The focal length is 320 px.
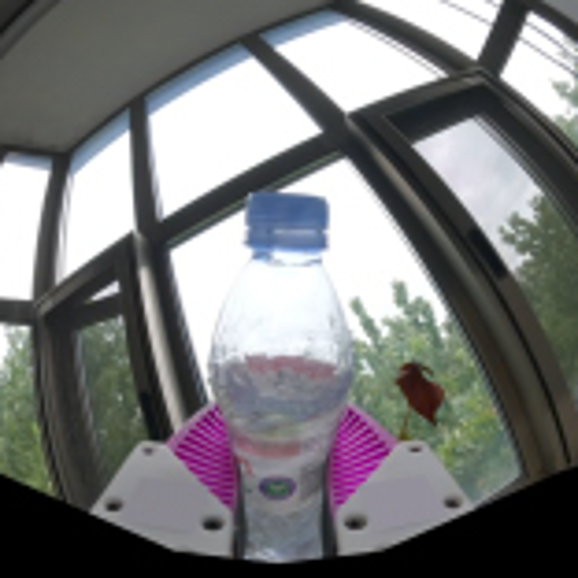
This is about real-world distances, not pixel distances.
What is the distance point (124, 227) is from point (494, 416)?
4.374 feet

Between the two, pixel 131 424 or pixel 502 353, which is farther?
pixel 131 424

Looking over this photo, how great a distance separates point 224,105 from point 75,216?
2.880 ft

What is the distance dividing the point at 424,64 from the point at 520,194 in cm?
70.4

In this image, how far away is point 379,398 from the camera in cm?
67.2

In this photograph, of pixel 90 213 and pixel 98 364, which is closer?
pixel 98 364

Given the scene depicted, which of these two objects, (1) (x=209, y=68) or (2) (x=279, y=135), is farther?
(1) (x=209, y=68)

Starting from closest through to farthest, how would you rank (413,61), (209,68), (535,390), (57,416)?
(535,390) → (57,416) → (413,61) → (209,68)

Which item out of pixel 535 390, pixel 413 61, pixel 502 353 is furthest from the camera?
pixel 413 61

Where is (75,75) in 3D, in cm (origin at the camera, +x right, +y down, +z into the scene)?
(-116.0, -114.3, 116.9)

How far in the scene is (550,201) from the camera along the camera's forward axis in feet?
2.160

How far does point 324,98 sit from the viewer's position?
1018 millimetres

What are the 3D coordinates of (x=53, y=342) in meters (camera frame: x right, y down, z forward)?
(-0.862, 0.214, 0.950)

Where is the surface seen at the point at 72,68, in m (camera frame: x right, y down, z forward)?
(-1.166, -1.169, 1.119)

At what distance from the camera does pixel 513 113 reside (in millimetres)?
714

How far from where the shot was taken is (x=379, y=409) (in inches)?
26.19

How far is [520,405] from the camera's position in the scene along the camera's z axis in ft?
1.768

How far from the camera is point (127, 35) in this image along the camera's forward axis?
3.673 feet

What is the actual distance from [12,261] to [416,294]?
5.230 ft

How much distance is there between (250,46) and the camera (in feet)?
4.407

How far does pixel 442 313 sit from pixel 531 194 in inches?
17.76

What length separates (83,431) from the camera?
83.3cm

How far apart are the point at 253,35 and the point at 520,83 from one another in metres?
1.410
